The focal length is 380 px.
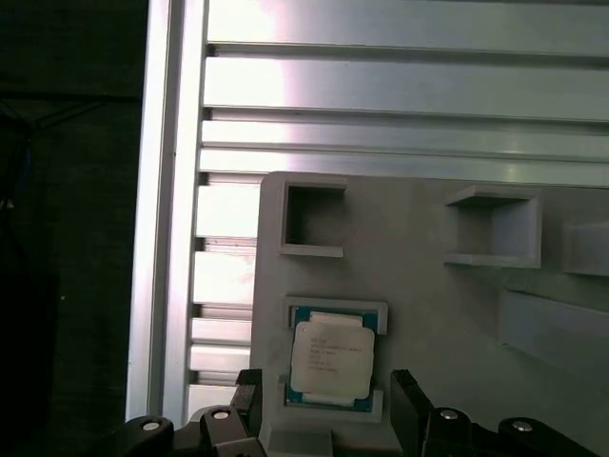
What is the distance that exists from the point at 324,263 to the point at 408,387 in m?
0.10

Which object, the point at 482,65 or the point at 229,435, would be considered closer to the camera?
the point at 229,435

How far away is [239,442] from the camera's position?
88 millimetres

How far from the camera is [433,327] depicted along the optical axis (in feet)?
0.71

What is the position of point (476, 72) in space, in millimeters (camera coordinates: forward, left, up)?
(227, -105, 97)

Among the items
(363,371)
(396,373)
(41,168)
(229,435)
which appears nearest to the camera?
(229,435)

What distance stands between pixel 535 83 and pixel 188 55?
0.21 meters

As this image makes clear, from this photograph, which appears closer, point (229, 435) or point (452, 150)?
point (229, 435)

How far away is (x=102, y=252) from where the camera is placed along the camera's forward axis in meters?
1.08

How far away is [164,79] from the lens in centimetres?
23.1

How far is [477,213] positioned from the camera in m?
0.22

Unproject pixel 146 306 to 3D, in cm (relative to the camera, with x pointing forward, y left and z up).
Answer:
(22.8, 9.5, -4.5)

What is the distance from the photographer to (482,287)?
21.6cm

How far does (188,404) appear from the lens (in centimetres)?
22.6

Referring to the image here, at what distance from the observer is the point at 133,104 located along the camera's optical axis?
1.10 metres

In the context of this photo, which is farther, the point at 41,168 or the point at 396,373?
the point at 41,168

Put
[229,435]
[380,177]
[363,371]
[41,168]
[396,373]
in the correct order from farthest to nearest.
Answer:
[41,168] > [380,177] > [363,371] > [396,373] > [229,435]

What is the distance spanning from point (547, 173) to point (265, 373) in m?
0.20

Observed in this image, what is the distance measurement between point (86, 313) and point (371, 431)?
3.567 feet

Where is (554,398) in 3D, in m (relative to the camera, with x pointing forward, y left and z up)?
(0.214, -0.144, -0.095)

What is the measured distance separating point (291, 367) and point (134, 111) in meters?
1.10

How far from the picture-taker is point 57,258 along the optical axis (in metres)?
1.08

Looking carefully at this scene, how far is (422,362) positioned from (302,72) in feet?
0.61
